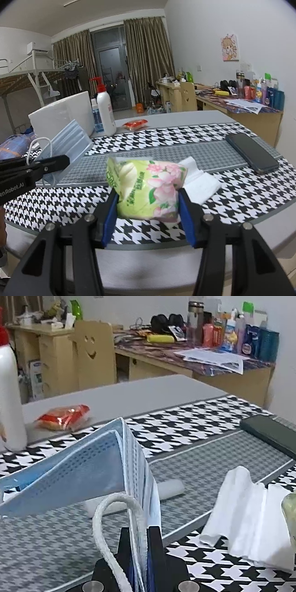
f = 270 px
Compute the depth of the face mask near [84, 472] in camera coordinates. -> approximately 0.149 m
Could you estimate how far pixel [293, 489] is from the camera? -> approximately 0.310 m
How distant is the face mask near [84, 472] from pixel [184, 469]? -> approximately 0.202 m
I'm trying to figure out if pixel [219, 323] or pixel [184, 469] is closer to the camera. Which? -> pixel [184, 469]
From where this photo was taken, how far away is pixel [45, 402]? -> approximately 0.503 m
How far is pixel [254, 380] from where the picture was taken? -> approximately 1.047 m
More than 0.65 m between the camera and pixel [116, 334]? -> yes
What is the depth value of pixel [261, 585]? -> approximately 0.193 m
